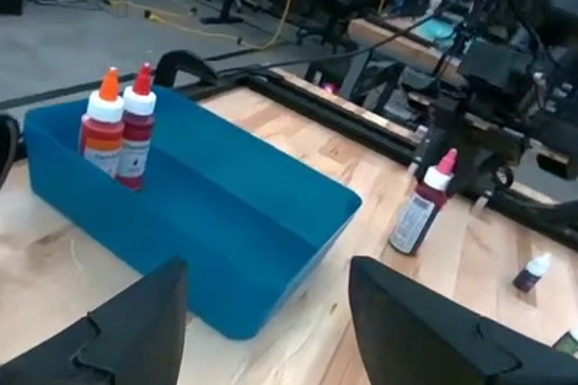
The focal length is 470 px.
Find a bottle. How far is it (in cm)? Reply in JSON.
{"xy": [427, 199], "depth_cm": 47.8}
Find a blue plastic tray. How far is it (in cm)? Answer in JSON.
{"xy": [234, 209], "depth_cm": 48.0}
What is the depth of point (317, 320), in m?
0.383
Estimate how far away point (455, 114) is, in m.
0.476
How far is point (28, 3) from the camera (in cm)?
337.4
